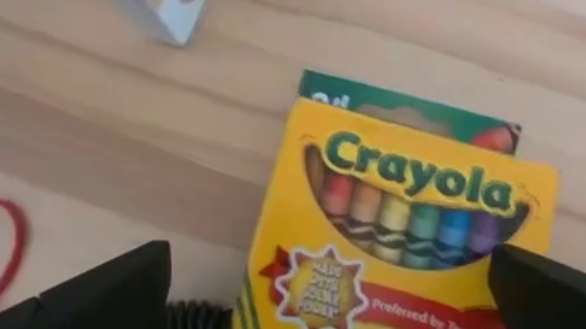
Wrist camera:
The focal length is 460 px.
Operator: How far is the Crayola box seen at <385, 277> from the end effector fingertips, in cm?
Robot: 1.5 cm
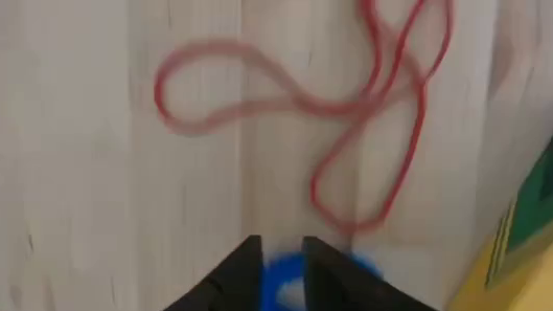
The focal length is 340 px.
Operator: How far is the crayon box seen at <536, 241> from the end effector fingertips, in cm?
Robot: 8.1 cm
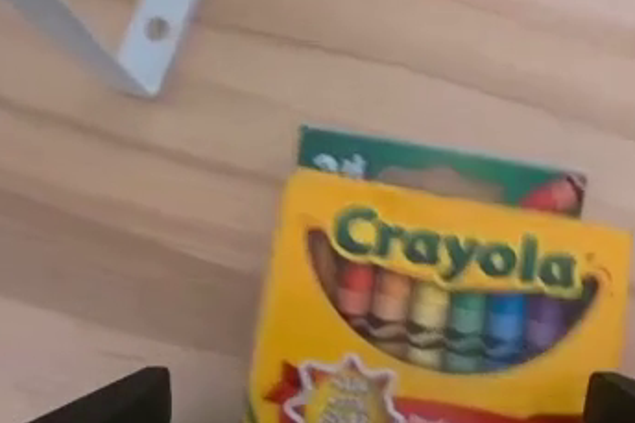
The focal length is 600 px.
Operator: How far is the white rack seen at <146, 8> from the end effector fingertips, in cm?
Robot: 12.5 cm
